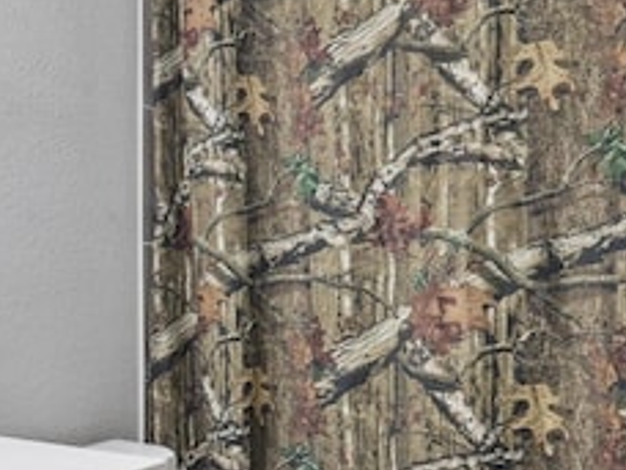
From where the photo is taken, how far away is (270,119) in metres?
1.89

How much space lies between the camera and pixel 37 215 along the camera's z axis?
1594mm

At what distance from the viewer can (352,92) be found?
1816 millimetres

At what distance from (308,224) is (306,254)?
64 mm

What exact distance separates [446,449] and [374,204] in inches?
19.6

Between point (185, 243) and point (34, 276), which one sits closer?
point (34, 276)

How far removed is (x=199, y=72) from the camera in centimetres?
188

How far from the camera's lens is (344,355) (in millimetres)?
1785

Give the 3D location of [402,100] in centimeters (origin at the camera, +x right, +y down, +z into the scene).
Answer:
(16, -26, 178)

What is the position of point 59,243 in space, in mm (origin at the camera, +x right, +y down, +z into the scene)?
(-516, 14, 1656)

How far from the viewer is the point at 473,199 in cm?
172

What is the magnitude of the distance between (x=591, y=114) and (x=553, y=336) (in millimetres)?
404

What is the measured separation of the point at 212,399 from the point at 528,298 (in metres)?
0.65

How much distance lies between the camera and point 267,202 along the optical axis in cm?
188

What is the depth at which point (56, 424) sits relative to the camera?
1626mm

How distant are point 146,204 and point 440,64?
2.27ft

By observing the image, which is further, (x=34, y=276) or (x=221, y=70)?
(x=221, y=70)

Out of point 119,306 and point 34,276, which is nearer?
point 34,276

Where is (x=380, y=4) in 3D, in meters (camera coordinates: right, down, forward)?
(0.11, -0.45, 1.80)

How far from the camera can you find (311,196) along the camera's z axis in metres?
1.83

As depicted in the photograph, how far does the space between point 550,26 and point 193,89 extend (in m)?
0.70
